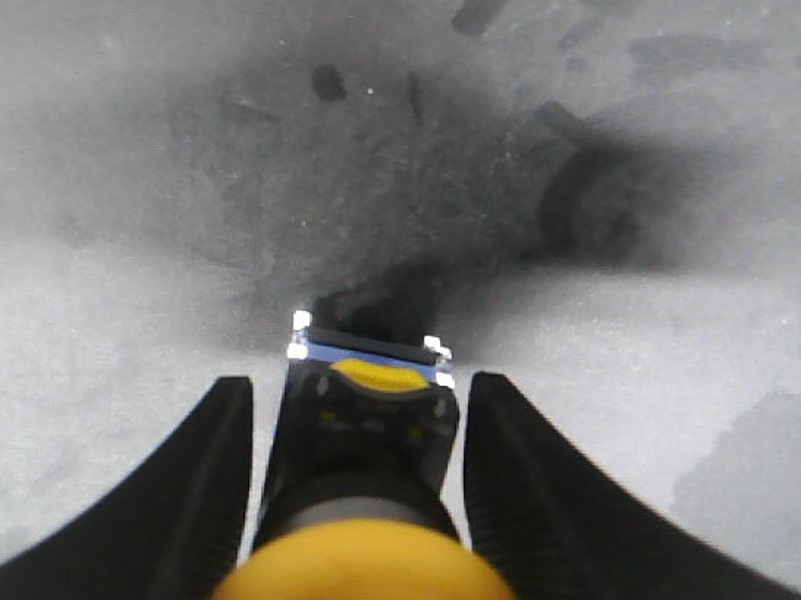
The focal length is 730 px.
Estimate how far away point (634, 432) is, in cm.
15.3
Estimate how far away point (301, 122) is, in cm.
14.3
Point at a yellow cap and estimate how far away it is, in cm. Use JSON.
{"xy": [349, 572], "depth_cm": 7.6}
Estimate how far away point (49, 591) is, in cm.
6.4
